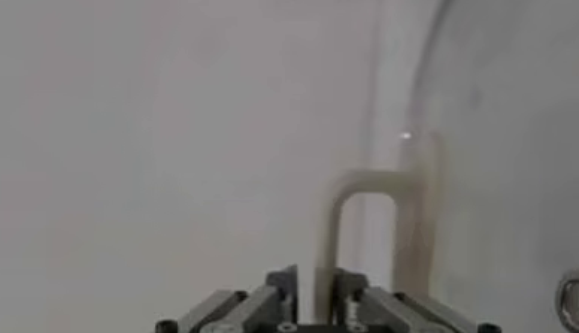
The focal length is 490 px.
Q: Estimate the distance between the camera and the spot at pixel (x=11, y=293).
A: 57.5 centimeters
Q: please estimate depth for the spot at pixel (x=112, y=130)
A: 57.5 centimeters
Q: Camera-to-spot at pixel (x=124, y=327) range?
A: 58.9 centimeters
